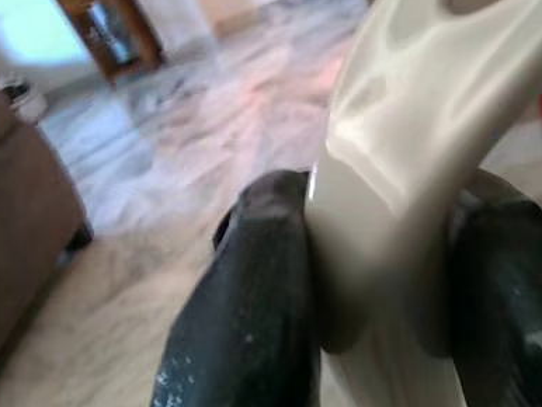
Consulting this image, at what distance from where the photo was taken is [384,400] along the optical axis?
0.282ft

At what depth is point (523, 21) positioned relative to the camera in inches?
2.42

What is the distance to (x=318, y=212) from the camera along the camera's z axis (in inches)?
2.94

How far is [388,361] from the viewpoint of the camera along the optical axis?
0.08 meters

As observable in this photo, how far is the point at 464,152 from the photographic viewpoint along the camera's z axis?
0.06 metres

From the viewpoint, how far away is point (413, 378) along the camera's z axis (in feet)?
0.27

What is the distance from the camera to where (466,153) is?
6.1 cm

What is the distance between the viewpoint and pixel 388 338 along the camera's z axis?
0.08 m

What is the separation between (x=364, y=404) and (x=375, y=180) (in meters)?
0.04

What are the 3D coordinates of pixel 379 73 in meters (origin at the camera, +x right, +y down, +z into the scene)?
(0.014, -0.017, 0.073)

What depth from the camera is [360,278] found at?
0.232 ft

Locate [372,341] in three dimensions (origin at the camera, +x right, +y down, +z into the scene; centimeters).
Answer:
(1.4, 1.9, 7.7)

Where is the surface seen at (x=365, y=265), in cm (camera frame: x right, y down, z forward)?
(1.2, 0.8, 6.9)
